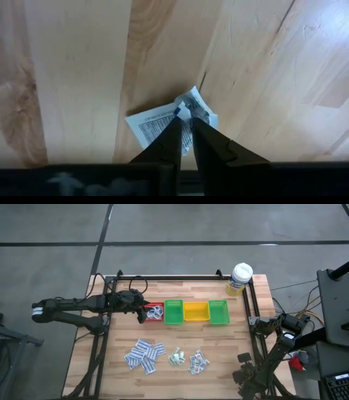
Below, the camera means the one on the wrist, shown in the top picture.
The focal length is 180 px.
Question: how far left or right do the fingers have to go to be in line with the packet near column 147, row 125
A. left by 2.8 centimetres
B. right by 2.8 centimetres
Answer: A.

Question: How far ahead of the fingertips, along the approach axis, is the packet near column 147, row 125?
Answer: 0.8 centimetres

